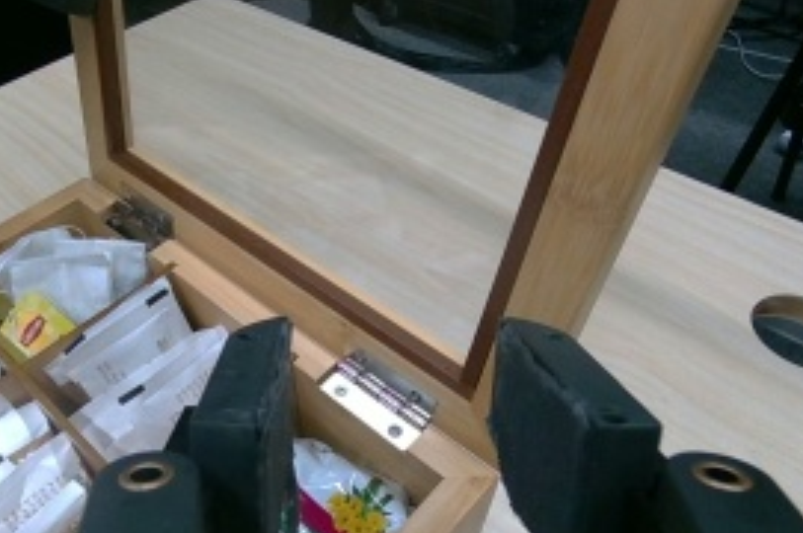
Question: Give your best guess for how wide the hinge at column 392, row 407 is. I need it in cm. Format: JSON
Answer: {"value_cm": 1.9}

